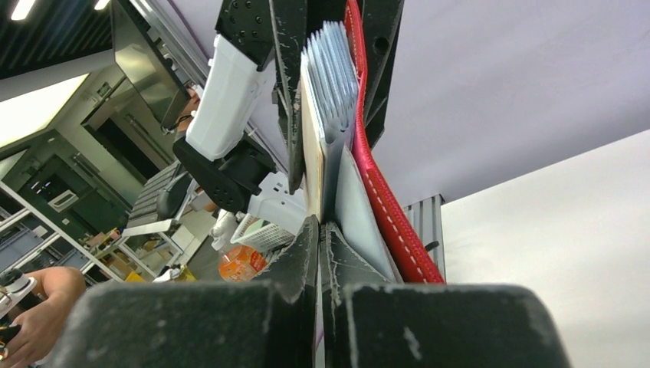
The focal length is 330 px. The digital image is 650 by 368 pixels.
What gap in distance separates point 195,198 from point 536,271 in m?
0.585

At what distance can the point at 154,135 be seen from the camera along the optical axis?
4724 mm

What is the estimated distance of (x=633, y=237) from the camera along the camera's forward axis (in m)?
0.425

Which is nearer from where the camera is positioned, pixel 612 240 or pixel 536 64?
pixel 612 240

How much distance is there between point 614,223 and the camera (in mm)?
455

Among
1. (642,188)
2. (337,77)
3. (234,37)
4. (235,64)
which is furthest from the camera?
(642,188)

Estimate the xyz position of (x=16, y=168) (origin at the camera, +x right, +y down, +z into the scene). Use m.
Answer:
(-3.928, -0.216, 4.205)

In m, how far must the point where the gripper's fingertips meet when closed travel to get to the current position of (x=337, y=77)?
0.062

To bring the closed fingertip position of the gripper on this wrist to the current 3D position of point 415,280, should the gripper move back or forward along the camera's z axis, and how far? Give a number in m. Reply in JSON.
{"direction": "back", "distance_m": 0.052}

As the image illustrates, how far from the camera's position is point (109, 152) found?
4738mm

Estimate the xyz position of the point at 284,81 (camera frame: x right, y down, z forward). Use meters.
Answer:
(-0.021, -0.055, 0.177)

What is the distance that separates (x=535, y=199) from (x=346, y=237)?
0.578 m

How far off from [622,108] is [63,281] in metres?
1.267

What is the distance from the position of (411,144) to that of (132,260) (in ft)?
14.337

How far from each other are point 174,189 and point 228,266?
251mm

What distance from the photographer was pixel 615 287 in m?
0.393

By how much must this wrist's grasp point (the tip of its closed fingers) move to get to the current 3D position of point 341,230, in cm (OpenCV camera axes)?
(0.8, 0.0, -2.7)

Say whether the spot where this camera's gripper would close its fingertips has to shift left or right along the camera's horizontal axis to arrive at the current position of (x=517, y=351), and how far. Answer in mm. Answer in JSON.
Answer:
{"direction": "right", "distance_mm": 19}

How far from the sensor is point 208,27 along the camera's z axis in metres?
0.672

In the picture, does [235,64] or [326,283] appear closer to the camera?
[326,283]

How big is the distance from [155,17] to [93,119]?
495.5 centimetres

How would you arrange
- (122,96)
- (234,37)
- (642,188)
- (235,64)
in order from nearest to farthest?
(234,37) < (235,64) < (642,188) < (122,96)

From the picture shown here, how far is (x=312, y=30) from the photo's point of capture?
0.187 meters

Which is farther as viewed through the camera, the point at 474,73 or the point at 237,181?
the point at 474,73

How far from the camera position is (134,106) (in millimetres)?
4598

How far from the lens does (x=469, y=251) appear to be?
57.0cm

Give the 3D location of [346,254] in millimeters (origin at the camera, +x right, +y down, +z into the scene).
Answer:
(7, 20, 97)
